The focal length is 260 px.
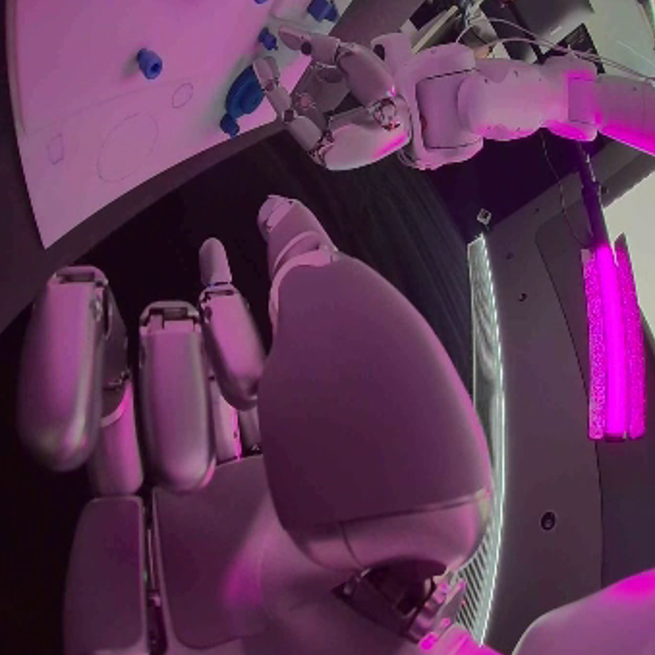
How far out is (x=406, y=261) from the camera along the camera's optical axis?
5.326 feet

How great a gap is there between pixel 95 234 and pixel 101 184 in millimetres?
80

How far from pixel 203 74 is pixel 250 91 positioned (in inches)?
3.07

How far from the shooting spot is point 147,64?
3.77 inches

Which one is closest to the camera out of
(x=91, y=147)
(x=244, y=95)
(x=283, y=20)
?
(x=91, y=147)

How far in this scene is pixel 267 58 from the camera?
0.682 ft

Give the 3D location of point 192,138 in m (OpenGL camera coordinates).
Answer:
(-0.150, 0.174, -0.236)

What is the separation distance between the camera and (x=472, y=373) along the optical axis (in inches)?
90.84

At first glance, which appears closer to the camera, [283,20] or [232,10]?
[232,10]

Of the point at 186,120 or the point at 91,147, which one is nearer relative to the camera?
the point at 91,147

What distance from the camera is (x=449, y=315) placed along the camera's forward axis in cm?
205.9

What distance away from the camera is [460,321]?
2308mm

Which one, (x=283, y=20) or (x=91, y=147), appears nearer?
(x=91, y=147)

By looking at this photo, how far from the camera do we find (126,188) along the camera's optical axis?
196 mm

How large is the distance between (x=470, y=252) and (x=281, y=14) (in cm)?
358.4

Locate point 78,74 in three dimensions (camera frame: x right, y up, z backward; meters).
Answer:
(-0.137, 0.115, -0.072)

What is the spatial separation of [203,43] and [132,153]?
0.102 meters

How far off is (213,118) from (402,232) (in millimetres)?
1610

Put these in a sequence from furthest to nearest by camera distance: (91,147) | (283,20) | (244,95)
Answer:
(244,95) > (283,20) > (91,147)

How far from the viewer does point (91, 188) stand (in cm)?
14.9

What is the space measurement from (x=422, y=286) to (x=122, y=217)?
1.750 meters

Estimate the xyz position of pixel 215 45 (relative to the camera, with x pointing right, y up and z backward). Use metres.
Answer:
(-0.088, 0.193, -0.154)

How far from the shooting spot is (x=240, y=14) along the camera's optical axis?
14.5 centimetres
